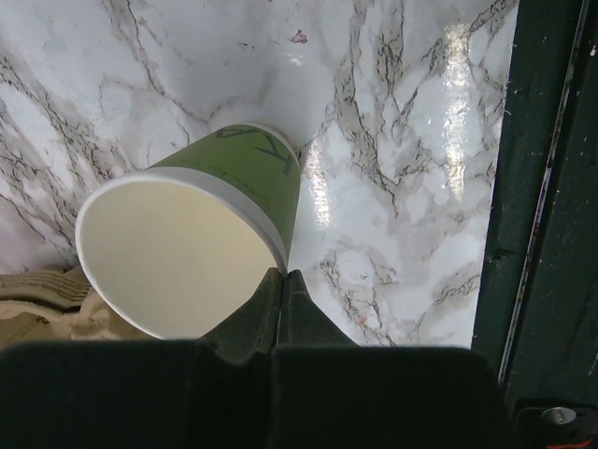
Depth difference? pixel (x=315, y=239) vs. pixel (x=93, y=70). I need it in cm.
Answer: About 5 centimeters
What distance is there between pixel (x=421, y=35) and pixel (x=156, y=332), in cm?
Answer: About 20 centimeters
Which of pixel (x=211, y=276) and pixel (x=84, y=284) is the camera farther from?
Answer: Pixel (x=84, y=284)
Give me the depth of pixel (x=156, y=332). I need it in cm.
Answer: About 17 centimeters
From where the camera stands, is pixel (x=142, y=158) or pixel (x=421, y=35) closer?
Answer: Pixel (x=421, y=35)
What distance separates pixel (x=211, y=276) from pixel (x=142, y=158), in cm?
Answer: About 11 centimeters
